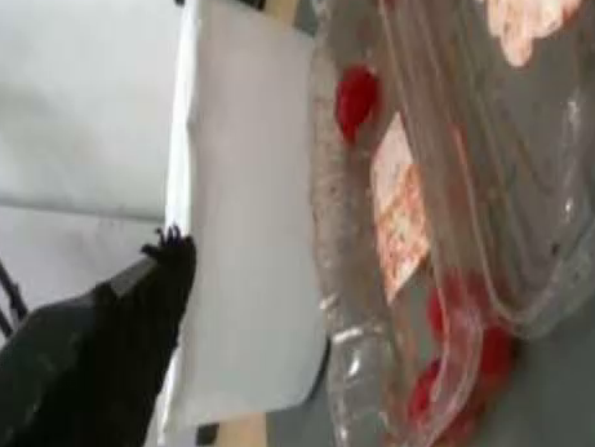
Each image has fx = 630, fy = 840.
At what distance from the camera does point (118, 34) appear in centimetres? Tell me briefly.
The camera is 91.8 cm from point (118, 34).

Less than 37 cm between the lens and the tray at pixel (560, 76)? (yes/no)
yes

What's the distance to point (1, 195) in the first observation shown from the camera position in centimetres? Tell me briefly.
111.4 cm or so.

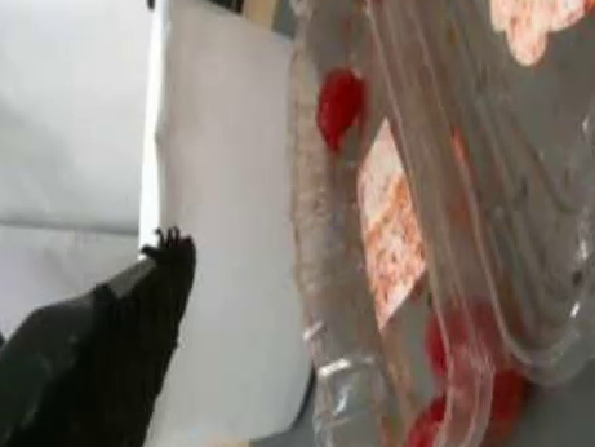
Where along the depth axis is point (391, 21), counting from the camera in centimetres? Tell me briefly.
Close to 22.1 cm.

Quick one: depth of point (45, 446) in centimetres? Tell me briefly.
Close to 8.3 cm.

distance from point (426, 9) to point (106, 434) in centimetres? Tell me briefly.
It's about 15.2 cm.

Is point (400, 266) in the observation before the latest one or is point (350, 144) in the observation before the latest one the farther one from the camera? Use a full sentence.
Point (350, 144) in the observation before the latest one lies farther out.

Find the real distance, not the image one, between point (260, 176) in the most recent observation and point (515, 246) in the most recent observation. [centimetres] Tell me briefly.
It comes to 17.8 cm.

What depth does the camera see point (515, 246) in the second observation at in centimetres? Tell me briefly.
15.5 cm.

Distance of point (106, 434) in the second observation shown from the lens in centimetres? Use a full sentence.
The camera is 9.6 cm from point (106, 434) in the second observation shown.

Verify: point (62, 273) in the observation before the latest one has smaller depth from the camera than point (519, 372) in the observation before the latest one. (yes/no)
no

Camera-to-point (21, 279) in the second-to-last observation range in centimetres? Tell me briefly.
Approximately 111.4 cm.

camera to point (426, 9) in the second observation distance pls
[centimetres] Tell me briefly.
Roughly 20.7 cm.

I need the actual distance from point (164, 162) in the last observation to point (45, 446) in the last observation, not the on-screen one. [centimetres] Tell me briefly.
Best guess: 21.9 cm.

